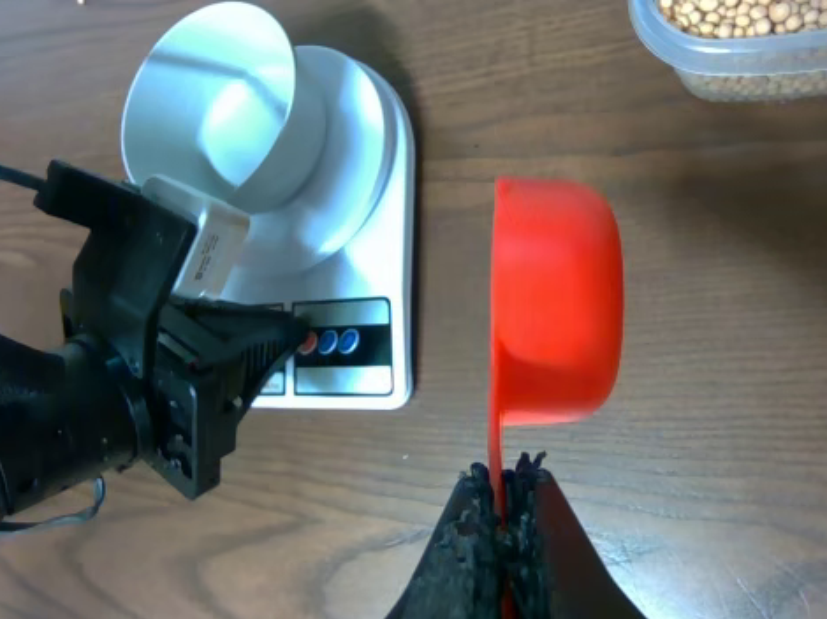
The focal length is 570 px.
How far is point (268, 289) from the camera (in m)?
0.35
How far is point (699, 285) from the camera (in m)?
0.28
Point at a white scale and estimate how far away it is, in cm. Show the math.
Position in the image: (336, 278)
Edge pixels: (317, 407), (320, 48)
Span in the image = sqrt((320 - 317)^2 + (407 - 48)^2) = 359 px
Actual span ≈ 21.4 cm
Depth = focal length * actual span / span in the image = 570 * 21.4 / 359 = 34.0 cm
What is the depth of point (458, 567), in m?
0.07
